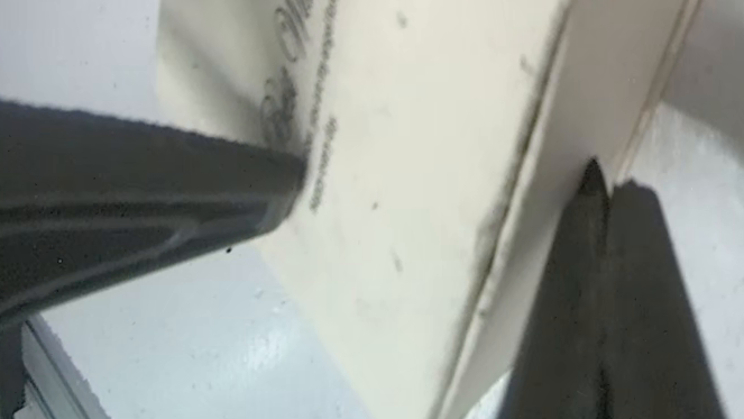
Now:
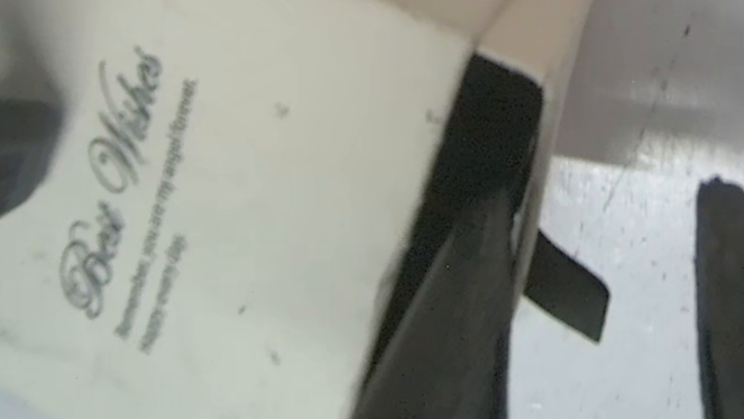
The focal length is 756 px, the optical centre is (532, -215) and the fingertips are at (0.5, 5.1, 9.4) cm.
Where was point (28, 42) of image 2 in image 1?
out of view
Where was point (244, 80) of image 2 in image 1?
out of view
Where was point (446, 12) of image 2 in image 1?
out of view
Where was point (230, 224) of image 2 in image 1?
[367, 120]
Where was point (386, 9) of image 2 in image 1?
out of view
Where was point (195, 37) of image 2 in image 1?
out of view
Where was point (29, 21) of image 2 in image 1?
out of view
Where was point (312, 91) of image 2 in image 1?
[425, 5]
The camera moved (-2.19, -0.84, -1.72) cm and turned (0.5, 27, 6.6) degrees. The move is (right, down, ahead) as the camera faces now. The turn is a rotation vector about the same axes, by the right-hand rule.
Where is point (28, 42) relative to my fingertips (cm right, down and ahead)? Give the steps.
In image 1: out of view, so can't triangulate
Depth by eye ≈ 9.8 cm
Right of the camera ≈ -6.6 cm
Down from the camera ≈ 3.1 cm
Offset = (right, down, depth) - fingertips = (-6.6, 3.1, 9.8) - (0.5, 5.1, 9.4) = (-7.1, -2.0, 0.4) cm
Between the fingers? no
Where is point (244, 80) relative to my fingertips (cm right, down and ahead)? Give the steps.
In image 1: out of view, so can't triangulate
Depth by eye ≈ 9.2 cm
Right of the camera ≈ -3.5 cm
Down from the camera ≈ 3.4 cm
Offset = (right, down, depth) - fingertips = (-3.5, 3.4, 9.2) - (0.5, 5.1, 9.4) = (-4.0, -1.7, -0.2) cm
Between the fingers? maybe
